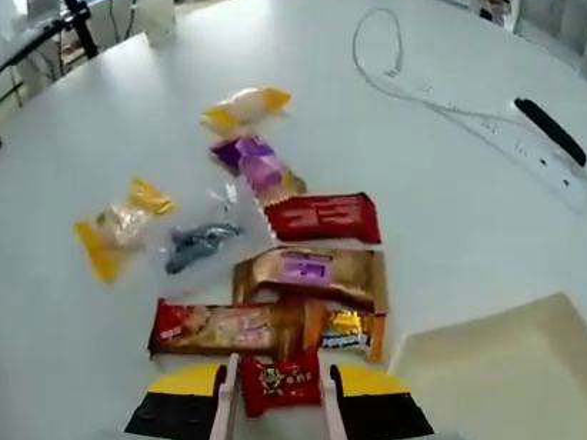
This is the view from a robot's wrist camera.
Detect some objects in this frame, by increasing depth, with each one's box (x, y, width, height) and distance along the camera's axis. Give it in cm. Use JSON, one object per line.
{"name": "dark red snack packet", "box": [240, 350, 81, 67], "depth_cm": 13.1}
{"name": "brown snack bar", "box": [149, 299, 157, 61], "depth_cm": 14.7}
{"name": "brown snack bar", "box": [303, 300, 83, 63], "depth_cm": 14.8}
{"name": "brown snack bar", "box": [233, 246, 155, 68], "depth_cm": 15.6}
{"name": "clear plastic snack packet", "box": [157, 179, 120, 120], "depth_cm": 17.6}
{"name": "dark red snack packet", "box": [266, 193, 115, 51], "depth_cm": 18.3}
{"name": "clear plastic snack packet", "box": [74, 177, 102, 106], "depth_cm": 18.7}
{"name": "purple snack packet", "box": [211, 134, 95, 72], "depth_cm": 20.5}
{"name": "clear plastic snack packet", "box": [203, 87, 88, 50], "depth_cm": 24.5}

